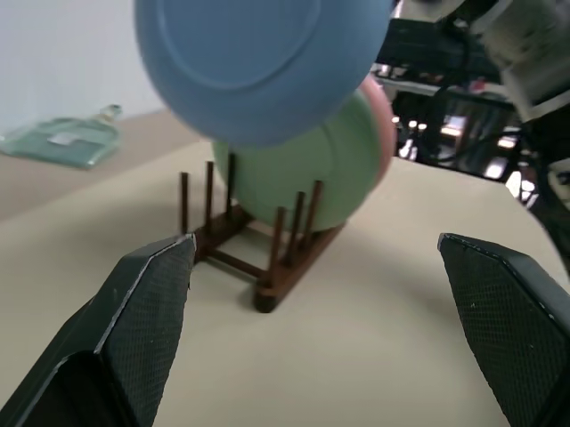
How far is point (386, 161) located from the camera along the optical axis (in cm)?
34.5

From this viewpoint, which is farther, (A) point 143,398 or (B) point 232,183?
(B) point 232,183

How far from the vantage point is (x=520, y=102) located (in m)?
0.28

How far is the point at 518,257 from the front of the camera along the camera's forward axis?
7.5 centimetres

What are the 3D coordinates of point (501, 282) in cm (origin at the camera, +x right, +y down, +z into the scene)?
(4.6, 1.4, 7.4)

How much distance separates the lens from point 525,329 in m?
0.07

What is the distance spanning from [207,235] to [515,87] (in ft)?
1.01

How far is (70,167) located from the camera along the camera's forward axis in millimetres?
514

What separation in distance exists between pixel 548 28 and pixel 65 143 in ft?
2.02

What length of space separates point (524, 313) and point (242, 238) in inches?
13.64

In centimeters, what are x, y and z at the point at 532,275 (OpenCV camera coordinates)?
(4.9, 1.1, 7.0)

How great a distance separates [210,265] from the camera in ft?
1.16

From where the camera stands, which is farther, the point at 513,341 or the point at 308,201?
the point at 308,201

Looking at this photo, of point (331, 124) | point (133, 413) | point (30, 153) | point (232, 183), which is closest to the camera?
point (133, 413)

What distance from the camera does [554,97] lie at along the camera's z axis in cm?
26.6

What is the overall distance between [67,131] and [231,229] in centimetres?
38.6

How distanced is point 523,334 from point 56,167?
592mm

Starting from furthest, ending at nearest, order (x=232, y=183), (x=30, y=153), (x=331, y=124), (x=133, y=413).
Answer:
1. (x=30, y=153)
2. (x=232, y=183)
3. (x=331, y=124)
4. (x=133, y=413)

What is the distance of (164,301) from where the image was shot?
7.9 centimetres

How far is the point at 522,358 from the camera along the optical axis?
2.65 inches

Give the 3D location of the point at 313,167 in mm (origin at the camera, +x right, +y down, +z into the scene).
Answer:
(26, -48, 334)
